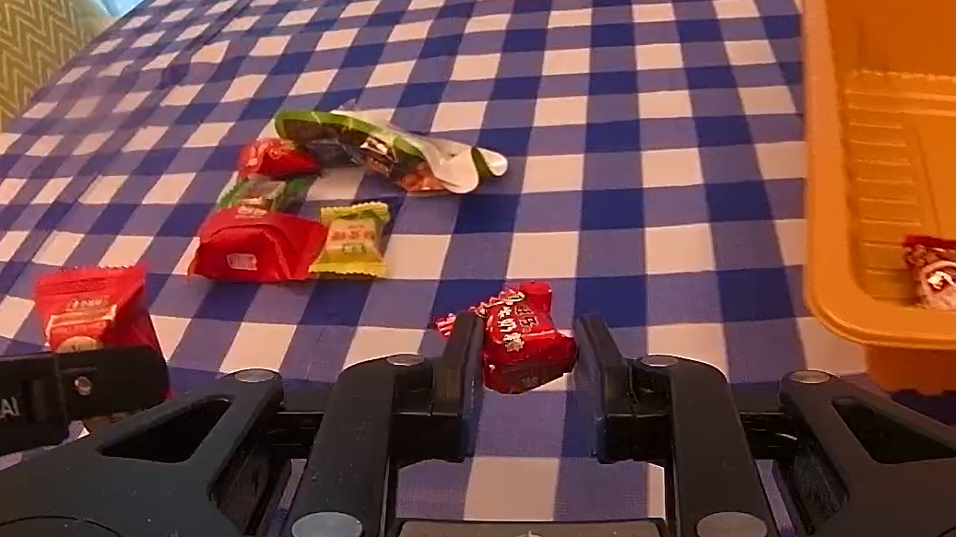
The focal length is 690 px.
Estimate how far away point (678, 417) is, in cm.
8.1
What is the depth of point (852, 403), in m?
0.080
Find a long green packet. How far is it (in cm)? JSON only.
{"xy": [393, 151], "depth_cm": 31.6}
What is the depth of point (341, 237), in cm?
28.9
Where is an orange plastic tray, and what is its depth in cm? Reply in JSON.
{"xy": [835, 119], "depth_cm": 22.2}
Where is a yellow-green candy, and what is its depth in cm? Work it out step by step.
Pixel: (353, 240)
Edges: (326, 237), (384, 244)
Span in the image = √((384 - 326)² + (244 - 237)²) = 58 px
Real span ≈ 2.6 cm
Distance from the camera = focal length · real span / span in the image = 690 · 2.6 / 58 = 30.9 cm
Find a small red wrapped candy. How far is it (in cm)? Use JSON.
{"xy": [526, 335], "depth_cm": 13.4}
